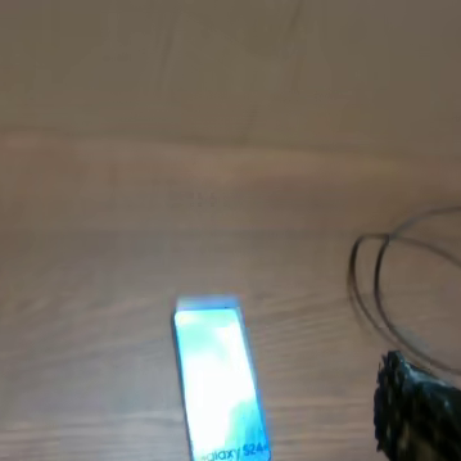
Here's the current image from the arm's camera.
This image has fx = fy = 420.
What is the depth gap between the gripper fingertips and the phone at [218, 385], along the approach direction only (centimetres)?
23.5 centimetres

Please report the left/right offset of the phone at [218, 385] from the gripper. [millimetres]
34 millimetres to the right

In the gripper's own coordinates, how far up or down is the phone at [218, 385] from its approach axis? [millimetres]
250 millimetres down

